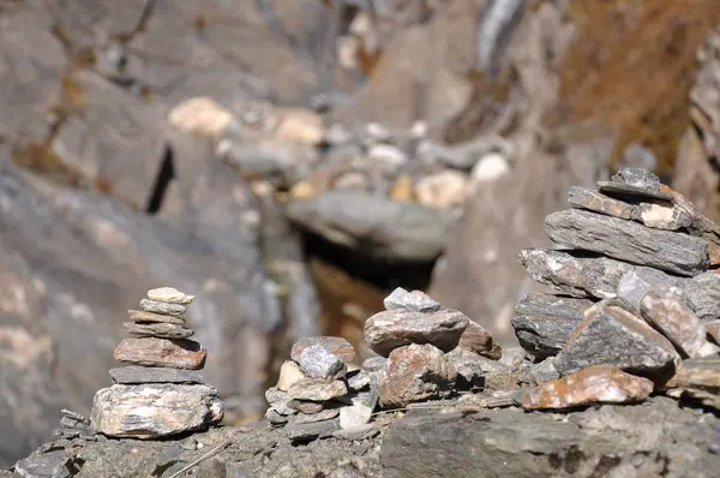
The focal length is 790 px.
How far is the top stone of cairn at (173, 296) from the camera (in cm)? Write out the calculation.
Opposite edges: (147, 292), (194, 299)
Physical size ~ 37.9 cm
Apparent size = sqrt((194 - 147)**2 + (299 - 292)**2) = 48 px
Depth = focal length * physical size / apparent size = 790 * 37.9 / 48 = 623.8 cm
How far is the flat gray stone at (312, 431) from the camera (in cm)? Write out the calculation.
Opposite edges: (285, 434), (339, 428)
Physical size ~ 38.8 cm
Apparent size = sqrt((339 - 285)**2 + (434 - 428)**2) = 54 px
Depth = focal length * physical size / apparent size = 790 * 38.8 / 54 = 567.6 cm
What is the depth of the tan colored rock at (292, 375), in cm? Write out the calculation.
Opposite edges: (276, 386), (300, 368)
Physical size ~ 23.1 cm
Apparent size = sqrt((300 - 276)**2 + (386 - 368)**2) = 30 px
Depth = focal length * physical size / apparent size = 790 * 23.1 / 30 = 608.3 cm
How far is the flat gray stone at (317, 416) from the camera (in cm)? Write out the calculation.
Opposite edges: (288, 421), (338, 413)
Physical size ~ 37.3 cm
Apparent size = sqrt((338 - 288)**2 + (421 - 413)**2) = 51 px
Depth = focal length * physical size / apparent size = 790 * 37.3 / 51 = 577.8 cm
